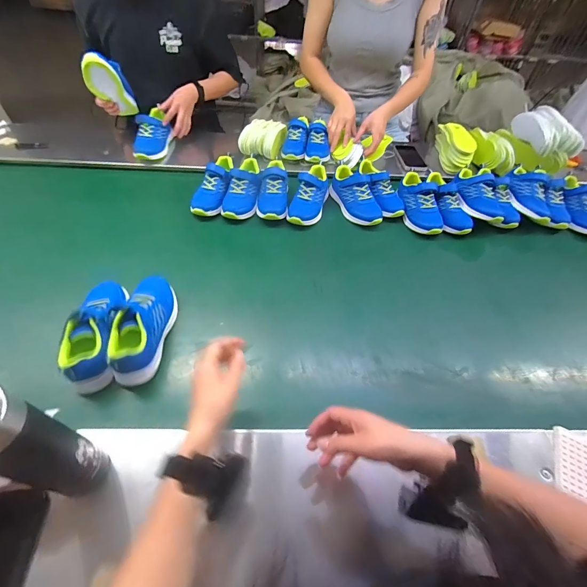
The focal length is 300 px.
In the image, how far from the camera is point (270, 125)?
1.01 meters

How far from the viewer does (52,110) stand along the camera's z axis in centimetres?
196.3

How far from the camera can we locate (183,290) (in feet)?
2.24

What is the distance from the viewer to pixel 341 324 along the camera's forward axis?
621 mm

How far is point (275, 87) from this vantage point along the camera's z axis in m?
2.09

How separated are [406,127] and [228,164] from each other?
1.32 metres

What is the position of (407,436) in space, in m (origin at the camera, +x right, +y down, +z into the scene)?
(0.132, 0.166, 0.351)

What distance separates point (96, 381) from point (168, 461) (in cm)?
27.2

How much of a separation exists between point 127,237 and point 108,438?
493 millimetres

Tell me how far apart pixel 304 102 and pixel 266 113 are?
24.8 cm

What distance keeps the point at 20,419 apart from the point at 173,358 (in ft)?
0.93

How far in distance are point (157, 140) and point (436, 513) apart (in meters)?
1.09

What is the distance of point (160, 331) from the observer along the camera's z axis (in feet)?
1.82

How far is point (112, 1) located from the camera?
873mm

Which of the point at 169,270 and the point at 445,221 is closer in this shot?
the point at 169,270

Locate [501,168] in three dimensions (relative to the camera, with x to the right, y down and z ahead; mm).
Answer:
(663, -398, 966)

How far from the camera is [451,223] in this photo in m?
0.81

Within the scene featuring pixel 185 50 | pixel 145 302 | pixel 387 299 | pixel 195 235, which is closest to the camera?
pixel 145 302

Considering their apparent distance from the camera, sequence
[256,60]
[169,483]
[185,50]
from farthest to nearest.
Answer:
[256,60]
[185,50]
[169,483]

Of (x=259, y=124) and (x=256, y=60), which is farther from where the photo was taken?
(x=256, y=60)

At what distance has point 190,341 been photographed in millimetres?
584

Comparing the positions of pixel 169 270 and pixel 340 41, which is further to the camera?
pixel 340 41

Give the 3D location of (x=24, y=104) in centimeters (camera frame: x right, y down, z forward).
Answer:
(-178.9, -125.7, 201.8)
